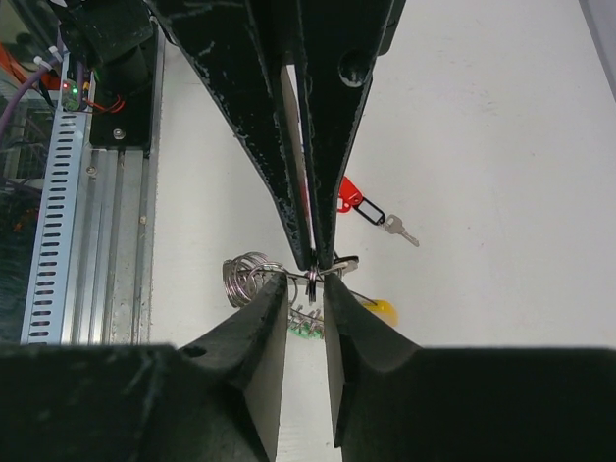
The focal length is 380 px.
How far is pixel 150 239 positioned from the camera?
0.440 m

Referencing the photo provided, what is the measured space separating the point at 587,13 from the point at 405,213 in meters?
0.550

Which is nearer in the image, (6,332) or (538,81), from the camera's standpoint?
(6,332)

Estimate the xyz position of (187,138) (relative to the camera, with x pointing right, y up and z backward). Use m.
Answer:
(-0.153, 0.117, -0.486)

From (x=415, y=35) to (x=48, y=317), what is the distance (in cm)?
62.8

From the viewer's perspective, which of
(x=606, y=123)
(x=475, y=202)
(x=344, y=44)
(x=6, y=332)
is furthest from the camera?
(x=606, y=123)

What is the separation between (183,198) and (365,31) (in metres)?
0.412

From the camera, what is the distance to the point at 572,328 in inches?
18.82

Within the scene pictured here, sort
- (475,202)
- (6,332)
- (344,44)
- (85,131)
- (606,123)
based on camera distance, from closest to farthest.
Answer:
(344,44), (6,332), (85,131), (475,202), (606,123)

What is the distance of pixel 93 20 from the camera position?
364 mm

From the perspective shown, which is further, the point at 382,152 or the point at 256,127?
the point at 382,152

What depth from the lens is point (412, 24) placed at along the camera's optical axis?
605 mm

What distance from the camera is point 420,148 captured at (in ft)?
1.745

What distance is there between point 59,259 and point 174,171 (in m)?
0.161

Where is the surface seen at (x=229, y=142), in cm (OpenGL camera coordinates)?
(-10.2, 11.4, -49.2)

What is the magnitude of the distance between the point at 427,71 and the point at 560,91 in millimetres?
225

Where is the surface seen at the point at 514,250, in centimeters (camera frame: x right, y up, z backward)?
(27.4, -2.6, -50.2)

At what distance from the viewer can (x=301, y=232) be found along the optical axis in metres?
0.131

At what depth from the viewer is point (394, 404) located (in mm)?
45

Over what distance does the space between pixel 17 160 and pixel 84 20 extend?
61.1 centimetres

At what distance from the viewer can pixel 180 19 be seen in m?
0.079

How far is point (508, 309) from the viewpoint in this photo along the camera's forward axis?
0.474 meters

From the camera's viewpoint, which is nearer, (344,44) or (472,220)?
(344,44)
